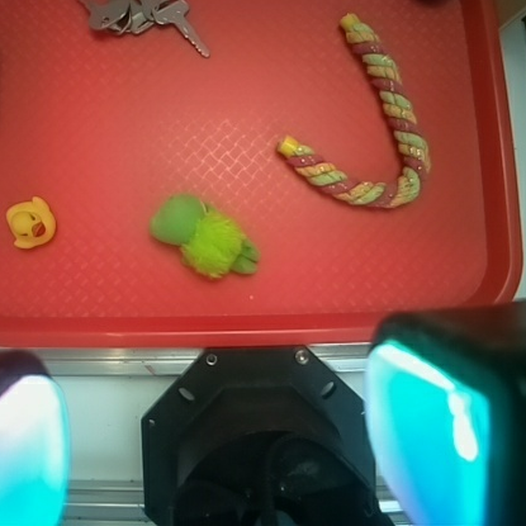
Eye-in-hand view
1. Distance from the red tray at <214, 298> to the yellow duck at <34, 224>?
13 centimeters
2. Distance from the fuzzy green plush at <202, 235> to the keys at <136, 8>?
17 centimeters
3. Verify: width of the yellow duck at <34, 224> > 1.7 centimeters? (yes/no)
Yes
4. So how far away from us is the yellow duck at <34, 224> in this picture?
28 centimeters
